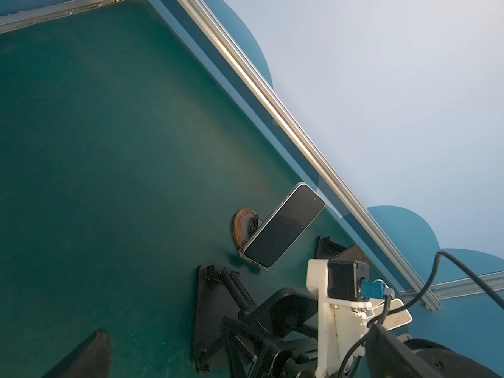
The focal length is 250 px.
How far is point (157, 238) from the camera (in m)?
0.324
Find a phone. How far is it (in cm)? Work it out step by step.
Location: (292, 217)
Edge pixels: (252, 262), (314, 191)
Size in pixels = √((314 - 252)² + (262 - 191)²) = 94 px
True size ≈ 14.4 cm
Distance = focal length × true size / size in pixels = 250 × 14.4 / 94 = 38.3 cm
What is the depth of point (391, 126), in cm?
56.0
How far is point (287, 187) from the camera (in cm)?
59.6
